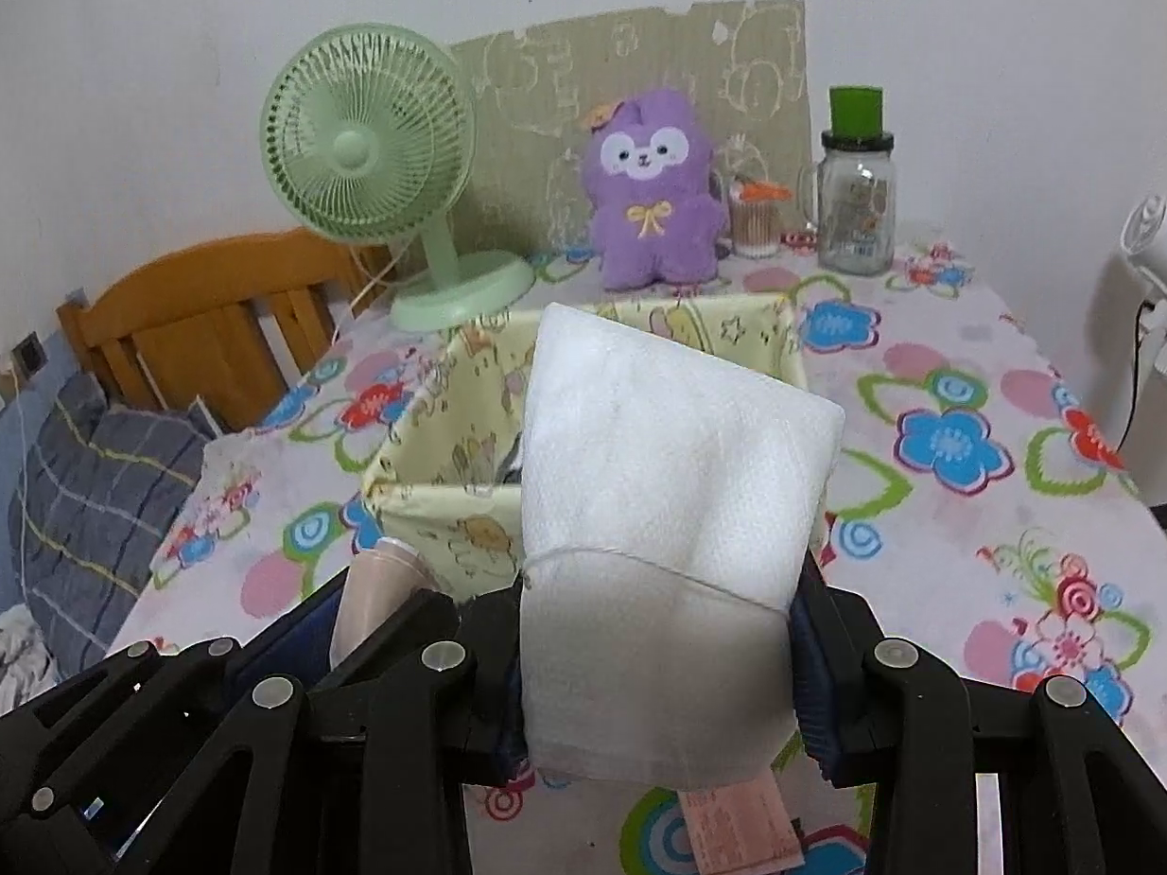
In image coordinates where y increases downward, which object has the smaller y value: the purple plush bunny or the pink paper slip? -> the purple plush bunny
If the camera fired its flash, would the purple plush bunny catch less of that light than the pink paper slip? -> yes
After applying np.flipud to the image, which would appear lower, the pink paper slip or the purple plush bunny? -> the purple plush bunny
